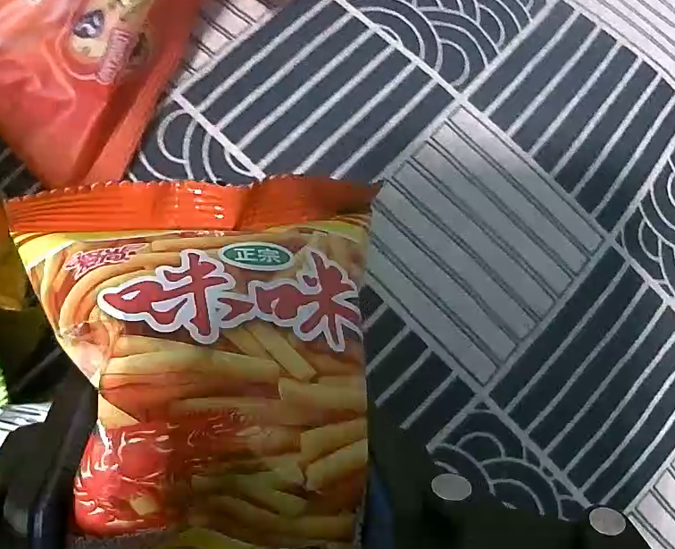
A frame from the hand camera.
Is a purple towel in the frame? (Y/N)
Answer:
N.
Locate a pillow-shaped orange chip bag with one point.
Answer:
(229, 370)
